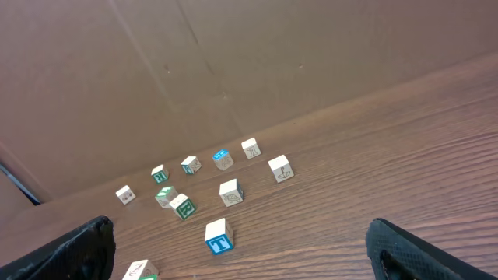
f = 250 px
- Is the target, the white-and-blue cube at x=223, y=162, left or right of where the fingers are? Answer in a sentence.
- To line up with the white-and-blue cube at x=223, y=162, the gripper must shift left.
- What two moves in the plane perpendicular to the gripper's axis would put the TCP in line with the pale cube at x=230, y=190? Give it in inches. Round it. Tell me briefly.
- You'd move 1 in left and 7 in down.
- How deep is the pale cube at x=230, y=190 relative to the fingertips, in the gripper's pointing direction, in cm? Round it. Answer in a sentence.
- To be level with the pale cube at x=230, y=190, the gripper must still advance 26 cm.
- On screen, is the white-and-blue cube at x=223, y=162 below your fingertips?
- No.
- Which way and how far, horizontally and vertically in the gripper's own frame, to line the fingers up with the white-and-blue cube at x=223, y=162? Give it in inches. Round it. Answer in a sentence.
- It's 2 in left and 8 in down in the gripper's frame.
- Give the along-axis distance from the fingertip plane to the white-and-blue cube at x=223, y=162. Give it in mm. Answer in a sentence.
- The fingertips would draw level with the white-and-blue cube at x=223, y=162 after a forward move of 389 mm.
